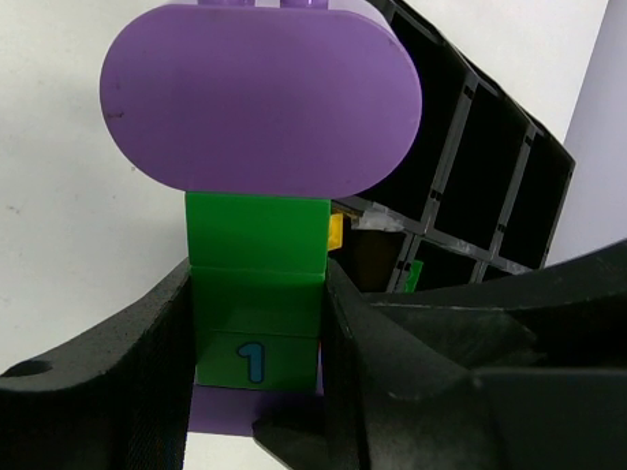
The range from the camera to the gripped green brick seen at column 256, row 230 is 5 in.
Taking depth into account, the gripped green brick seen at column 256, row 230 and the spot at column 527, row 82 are 24 in apart.
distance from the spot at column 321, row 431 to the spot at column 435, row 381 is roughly 3 in
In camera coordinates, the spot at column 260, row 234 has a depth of 5 in.
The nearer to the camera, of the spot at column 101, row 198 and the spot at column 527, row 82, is the spot at column 101, row 198.
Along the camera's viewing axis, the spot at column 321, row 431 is 5 in out.
